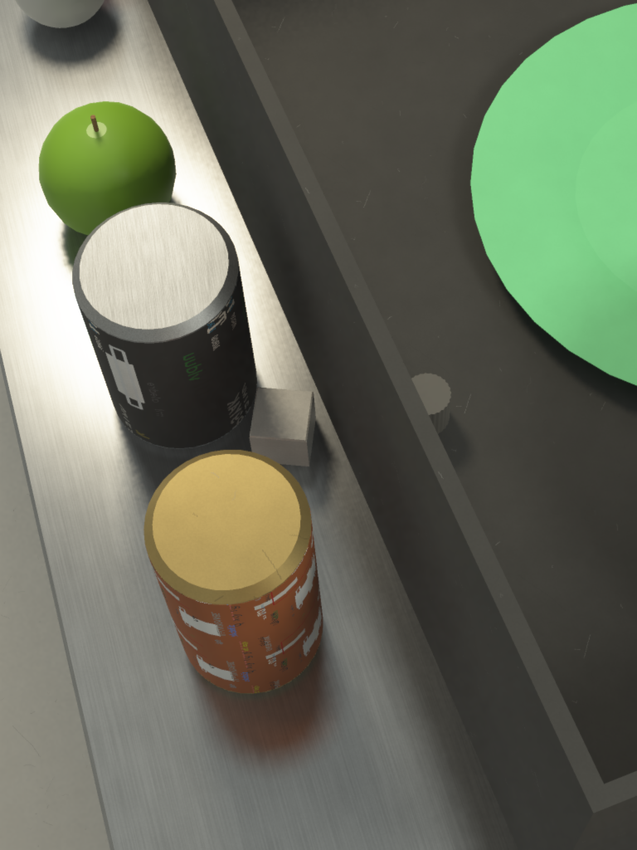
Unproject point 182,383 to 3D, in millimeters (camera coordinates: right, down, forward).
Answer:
(-62, -19, 651)

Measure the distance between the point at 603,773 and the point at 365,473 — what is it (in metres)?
0.170

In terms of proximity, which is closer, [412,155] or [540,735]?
[540,735]

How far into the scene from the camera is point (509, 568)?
67.1 cm

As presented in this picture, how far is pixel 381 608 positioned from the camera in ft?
2.192

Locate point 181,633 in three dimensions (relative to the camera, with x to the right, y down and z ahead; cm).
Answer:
(-5.9, 8.9, 61.4)

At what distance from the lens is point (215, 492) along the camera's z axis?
0.564 m

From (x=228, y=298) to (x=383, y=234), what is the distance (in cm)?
16.3

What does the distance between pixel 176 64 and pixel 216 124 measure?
0.094 metres

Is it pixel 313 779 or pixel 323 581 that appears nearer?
pixel 313 779

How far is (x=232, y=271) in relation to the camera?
629mm

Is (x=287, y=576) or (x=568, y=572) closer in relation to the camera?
(x=287, y=576)

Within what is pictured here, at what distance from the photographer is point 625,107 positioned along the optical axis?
0.790 metres

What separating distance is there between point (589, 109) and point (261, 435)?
271mm

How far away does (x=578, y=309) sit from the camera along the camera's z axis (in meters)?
0.722

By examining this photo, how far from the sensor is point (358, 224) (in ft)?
2.515

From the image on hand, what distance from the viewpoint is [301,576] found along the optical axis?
1.854ft

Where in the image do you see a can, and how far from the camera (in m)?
(237, 569), 0.549 m
